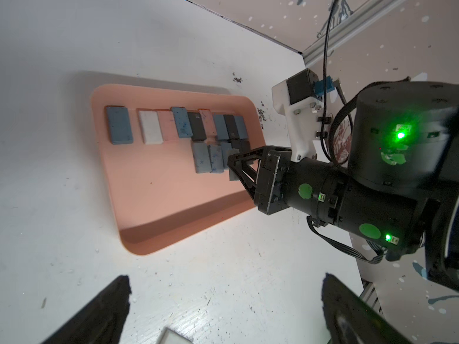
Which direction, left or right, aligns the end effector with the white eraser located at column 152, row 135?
Left.

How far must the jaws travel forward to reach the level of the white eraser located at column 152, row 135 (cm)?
20.5cm.

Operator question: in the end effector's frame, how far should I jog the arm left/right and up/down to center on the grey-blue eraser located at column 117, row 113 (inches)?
Left by 5.4in and up by 1.5in.

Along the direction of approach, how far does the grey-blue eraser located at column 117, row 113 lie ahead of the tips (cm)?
19.5cm.

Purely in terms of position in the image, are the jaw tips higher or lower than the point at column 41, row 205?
Lower.

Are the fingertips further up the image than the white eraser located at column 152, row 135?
No.

